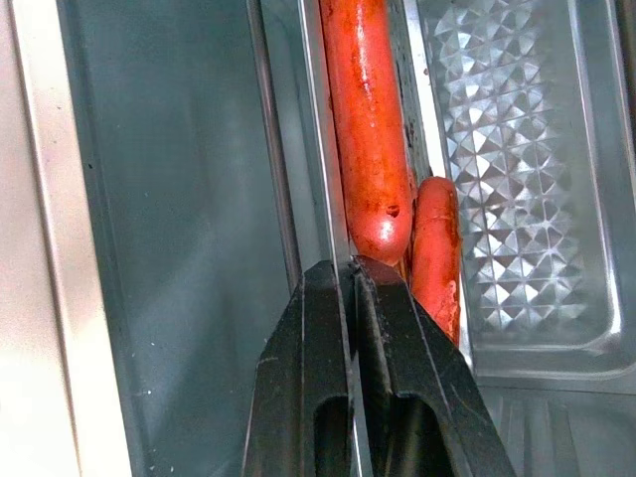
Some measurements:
Operator: What's the range from the camera to pixel [460, 82]?
1) 16 centimetres 2) 24 centimetres
Robot: 2
Operator: What's the as-the-crow-flies distance from pixel [385, 384] to pixel [479, 178]?
1) 21 centimetres 2) 39 centimetres
Robot: 1
Operator: Looking at this photo, is pixel [557, 57] farther from the camera than pixel [385, 384]?
1) No 2) Yes
Robot: 2
Operator: Give me the depth of pixel [479, 178].
1) 5 centimetres 2) 24 centimetres 3) 11 centimetres 4) 3 centimetres
Robot: 2
Operator: Measure how far the silver sausage tray near [518, 200] and pixel [325, 144] are from each other.
1) 56 centimetres 2) 17 centimetres 3) 101 centimetres 4) 31 centimetres
Robot: 2
Operator: How much is the distance from pixel [557, 57] to pixel [358, 67]?
1) 33 centimetres 2) 63 centimetres 3) 17 centimetres
Robot: 3
Operator: Given 9 centimetres, is the silver sausage tray near [518, 200] nearer the camera than that?
1) No 2) Yes
Robot: 1
